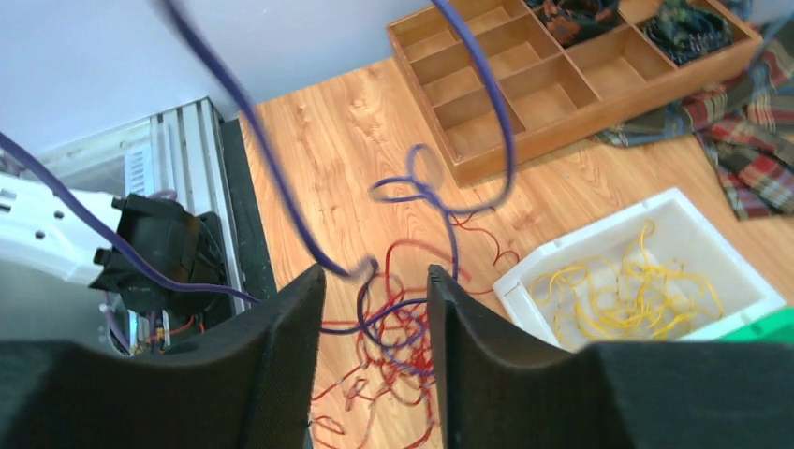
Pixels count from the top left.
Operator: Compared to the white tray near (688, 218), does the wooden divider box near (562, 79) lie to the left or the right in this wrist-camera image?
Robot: left
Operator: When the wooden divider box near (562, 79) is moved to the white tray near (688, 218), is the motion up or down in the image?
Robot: down
